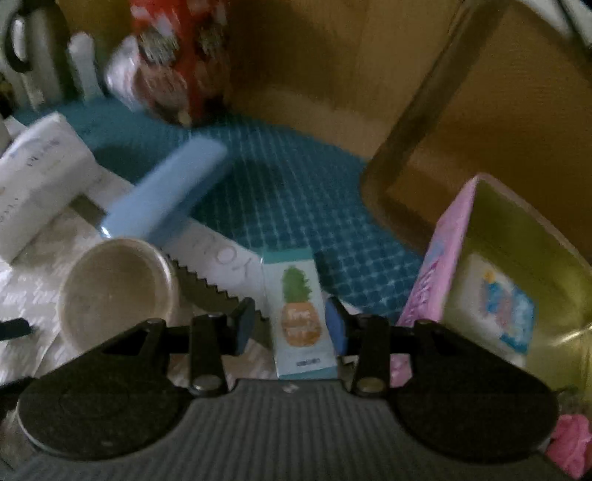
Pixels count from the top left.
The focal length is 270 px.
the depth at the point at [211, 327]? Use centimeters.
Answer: 8.3 cm
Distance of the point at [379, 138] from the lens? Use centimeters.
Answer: 30.5 cm
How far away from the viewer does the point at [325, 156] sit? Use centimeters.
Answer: 30.7 cm
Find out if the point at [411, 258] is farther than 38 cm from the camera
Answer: No
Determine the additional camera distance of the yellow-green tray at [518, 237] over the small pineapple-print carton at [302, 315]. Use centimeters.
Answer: 2.6 cm
